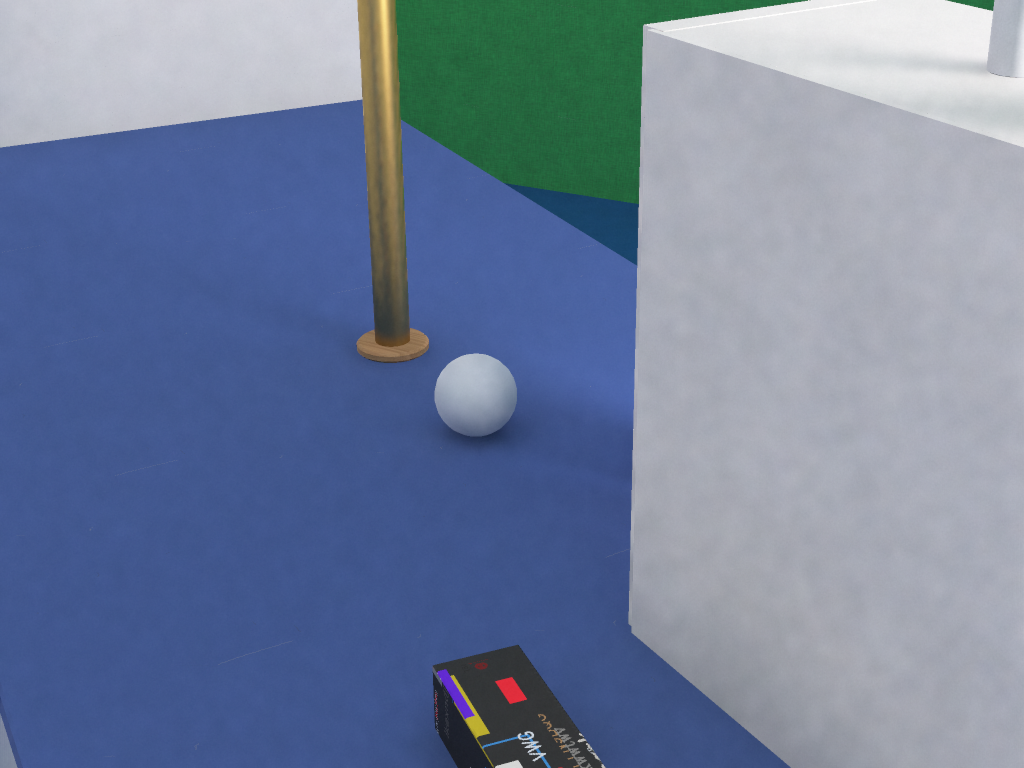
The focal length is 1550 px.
[request] Tell me if the surface at [454, 650] is nearer to the camera than 0.53 m. (Y/N)
[reply] N
[request] Tell me if the ball at pixel [475, 395] is nearer to the camera than 2 m. (Y/N)
[reply] Y
[request] Tell me if the surface at [312, 381] is nearer to the camera than 3 m. (Y/N)
[reply] Y
[request] Tell me if the surface at [632, 78] is nearer to the camera than 5 m. (Y/N)
[reply] Y
[request] Tell me if the surface at [806, 613] is nearer to the camera than 0.36 m. (Y/N)
[reply] N
[request] Tell me if the surface at [946, 561] is nearer to the camera than 0.3 m. (Y/N)
[reply] N
